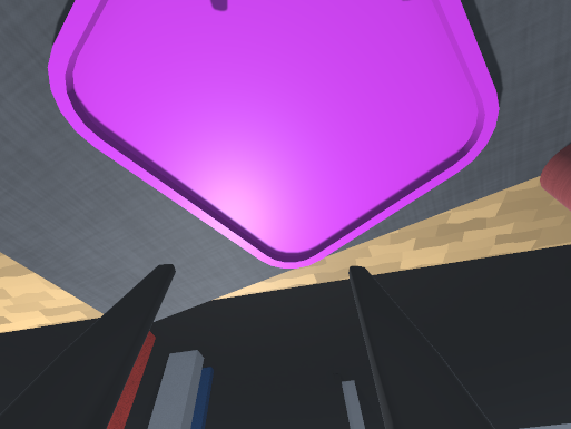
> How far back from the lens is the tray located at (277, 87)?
It's 15.9 cm away.
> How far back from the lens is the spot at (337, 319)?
It's 167.6 cm away.
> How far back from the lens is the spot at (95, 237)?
It's 22.2 cm away.
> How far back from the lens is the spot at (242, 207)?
It's 20.7 cm away.
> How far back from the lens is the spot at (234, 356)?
It's 189.5 cm away.
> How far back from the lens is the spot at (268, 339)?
It's 178.2 cm away.
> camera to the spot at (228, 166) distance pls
Estimated at 18.7 cm.
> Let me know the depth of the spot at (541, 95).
It's roughly 17.1 cm from the lens.
